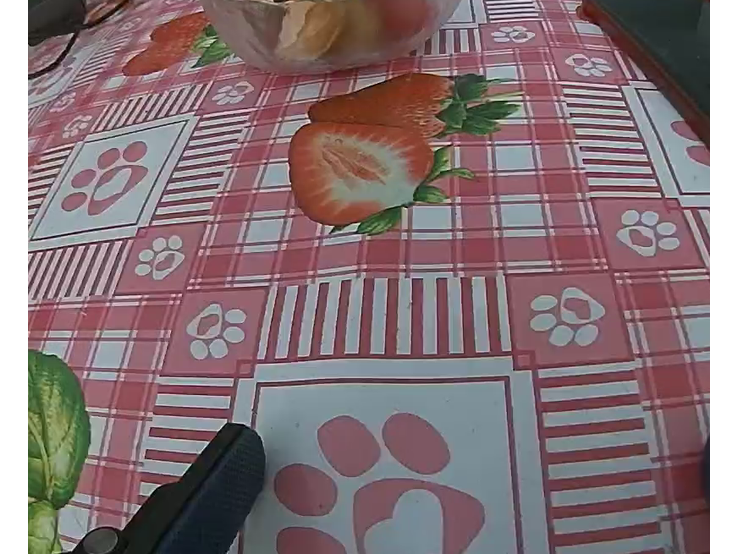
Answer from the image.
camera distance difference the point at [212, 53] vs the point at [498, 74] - 5.8 centimeters.
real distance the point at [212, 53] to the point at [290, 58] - 8.2 centimeters.
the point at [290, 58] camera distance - 19.6 centimeters.
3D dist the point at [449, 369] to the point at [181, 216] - 11.0 centimeters.
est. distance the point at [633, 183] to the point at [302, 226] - 10.6 centimeters.
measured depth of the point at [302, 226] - 16.1 centimeters.
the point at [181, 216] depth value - 17.6 centimeters.
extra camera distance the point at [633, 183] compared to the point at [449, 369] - 2.5 centimeters.
